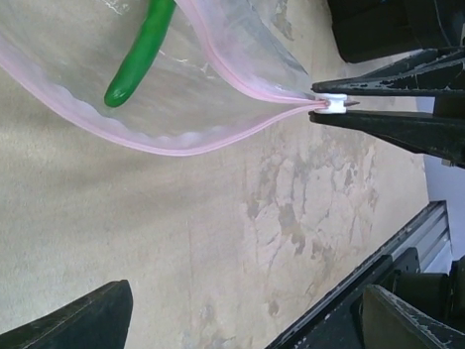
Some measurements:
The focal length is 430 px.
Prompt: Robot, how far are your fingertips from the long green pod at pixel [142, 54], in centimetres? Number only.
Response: 12.9

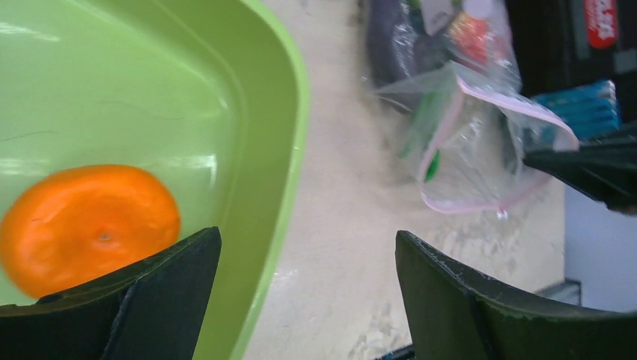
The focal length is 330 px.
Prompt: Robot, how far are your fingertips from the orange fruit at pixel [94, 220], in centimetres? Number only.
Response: 11.3

